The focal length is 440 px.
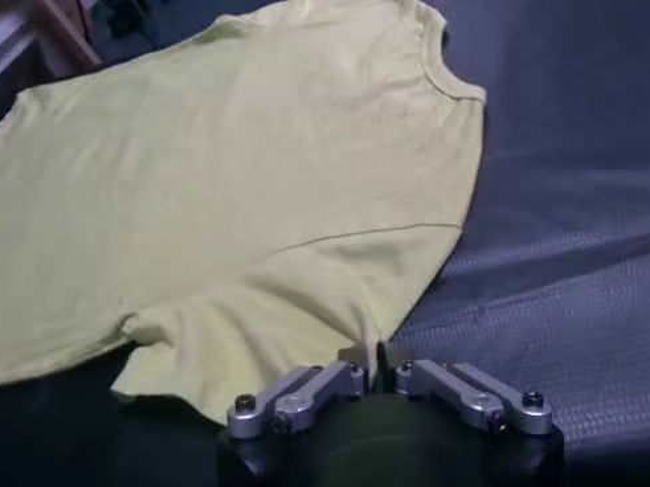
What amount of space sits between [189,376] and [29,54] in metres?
1.257

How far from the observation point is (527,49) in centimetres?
37.4

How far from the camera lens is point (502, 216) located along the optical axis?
271 mm

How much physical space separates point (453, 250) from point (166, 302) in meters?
0.198

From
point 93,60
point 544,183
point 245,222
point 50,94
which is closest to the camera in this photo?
point 544,183

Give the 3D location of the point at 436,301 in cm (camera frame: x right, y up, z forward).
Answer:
(6.5, -3.3, 24.9)

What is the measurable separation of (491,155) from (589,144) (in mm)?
64

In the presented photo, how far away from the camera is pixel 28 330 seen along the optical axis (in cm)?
33.4

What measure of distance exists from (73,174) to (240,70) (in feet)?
0.696

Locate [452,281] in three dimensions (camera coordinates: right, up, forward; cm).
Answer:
(7.5, -2.2, 25.4)

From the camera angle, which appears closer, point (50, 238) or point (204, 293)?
point (204, 293)

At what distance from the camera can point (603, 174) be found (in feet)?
0.876

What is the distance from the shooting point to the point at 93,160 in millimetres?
480

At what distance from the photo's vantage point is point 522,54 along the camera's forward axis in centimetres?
37.2

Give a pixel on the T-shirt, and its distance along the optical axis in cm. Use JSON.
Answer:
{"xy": [232, 185], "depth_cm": 37.5}

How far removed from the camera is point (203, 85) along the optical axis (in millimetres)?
517

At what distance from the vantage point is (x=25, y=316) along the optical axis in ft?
1.133

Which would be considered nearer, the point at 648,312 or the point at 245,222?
the point at 648,312
